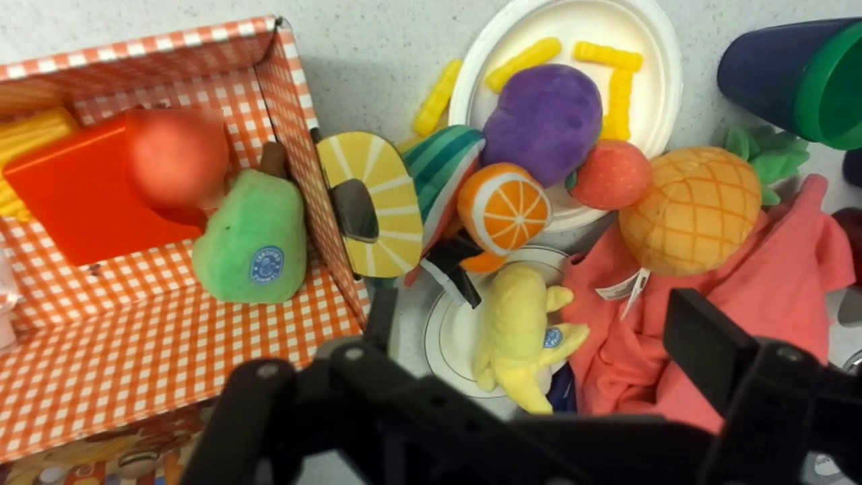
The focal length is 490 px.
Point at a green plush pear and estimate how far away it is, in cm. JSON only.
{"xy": [252, 225], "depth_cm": 28.0}
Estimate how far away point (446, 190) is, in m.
0.30
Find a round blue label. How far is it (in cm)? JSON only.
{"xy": [267, 265], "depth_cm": 28.7}
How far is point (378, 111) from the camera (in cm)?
32.8
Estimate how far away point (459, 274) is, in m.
0.35
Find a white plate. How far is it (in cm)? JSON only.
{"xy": [572, 23], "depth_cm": 32.8}
